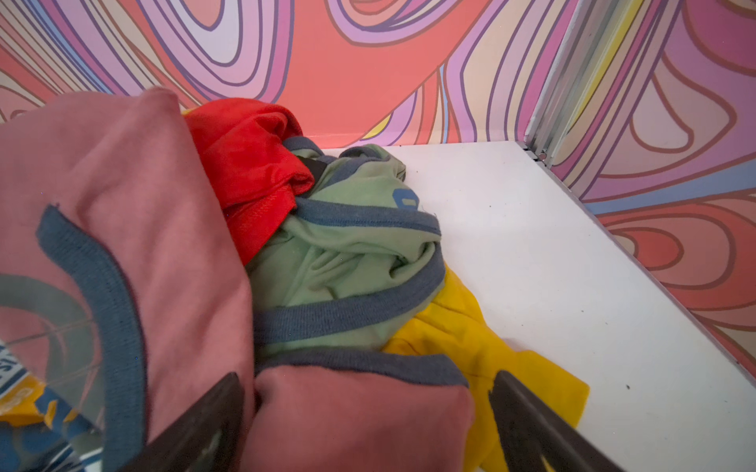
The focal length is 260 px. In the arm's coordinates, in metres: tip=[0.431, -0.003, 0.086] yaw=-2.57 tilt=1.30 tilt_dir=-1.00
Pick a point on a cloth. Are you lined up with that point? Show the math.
Cloth: pixel (258, 176)
Where the gripper would land, going straight down: (360, 388)
Gap right in the picture ≈ -0.061 m
Gap up in the picture ≈ 0.107 m
Picture right, in the arm's axes = (cos(yaw), sin(yaw)) = (cos(-2.57), sin(-2.57)) = (-0.841, -0.541)
Picture up, in the arm's axes = (-sin(yaw), cos(yaw)) = (0.541, -0.841)
Move = gap right × picture right + gap up × picture up = -0.061 × (-0.841, -0.541) + 0.107 × (0.541, -0.841) = (0.109, -0.057) m
New position = tip + move = (0.431, -0.003) + (0.109, -0.057) = (0.540, -0.060) m
Distance to move = √(0.109² + (-0.057)²) = 0.123 m
Lined up (within 0.02 m)? 0.123 ≥ 0.02, so no
